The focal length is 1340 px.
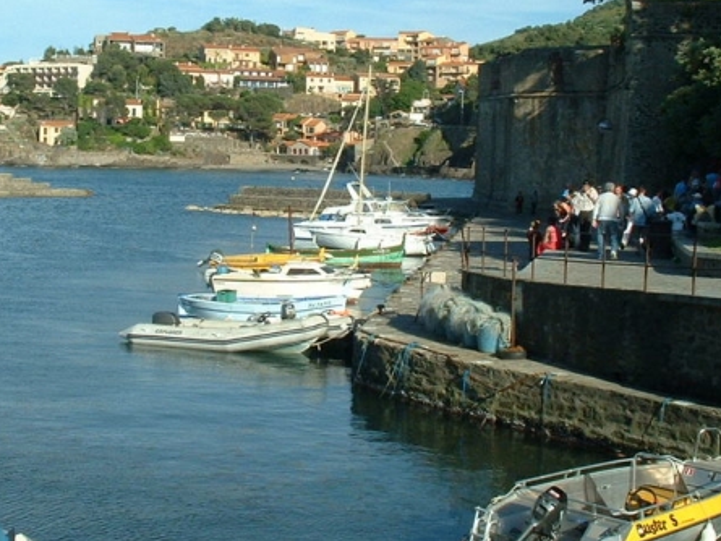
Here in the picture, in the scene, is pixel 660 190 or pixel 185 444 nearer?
pixel 185 444

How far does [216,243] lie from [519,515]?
39.0 meters

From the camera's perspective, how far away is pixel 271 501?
595 inches

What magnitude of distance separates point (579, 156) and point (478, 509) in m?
27.7

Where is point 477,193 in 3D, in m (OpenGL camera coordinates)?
(4.33, 2.87, -49.81)

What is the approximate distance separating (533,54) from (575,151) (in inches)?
145

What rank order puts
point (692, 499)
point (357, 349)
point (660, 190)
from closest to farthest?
point (692, 499)
point (357, 349)
point (660, 190)

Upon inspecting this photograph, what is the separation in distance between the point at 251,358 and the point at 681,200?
8.73m

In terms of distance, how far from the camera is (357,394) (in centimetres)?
2073

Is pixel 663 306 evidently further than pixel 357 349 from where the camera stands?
No

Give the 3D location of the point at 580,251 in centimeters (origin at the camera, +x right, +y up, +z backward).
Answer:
(386, 33, -2358)

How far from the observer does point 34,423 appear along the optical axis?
60.9 feet

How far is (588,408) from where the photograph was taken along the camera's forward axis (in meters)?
16.4

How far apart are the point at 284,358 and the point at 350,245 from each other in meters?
21.3

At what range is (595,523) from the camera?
12.6m

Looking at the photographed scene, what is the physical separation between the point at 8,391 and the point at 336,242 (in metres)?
25.6

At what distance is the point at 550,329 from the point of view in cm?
1827

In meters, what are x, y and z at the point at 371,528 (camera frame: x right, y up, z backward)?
(0.12, -2.70, -14.15)

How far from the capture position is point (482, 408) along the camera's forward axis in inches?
704

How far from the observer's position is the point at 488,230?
118ft

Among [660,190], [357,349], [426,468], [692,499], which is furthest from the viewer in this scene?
[660,190]

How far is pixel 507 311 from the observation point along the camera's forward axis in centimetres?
1929
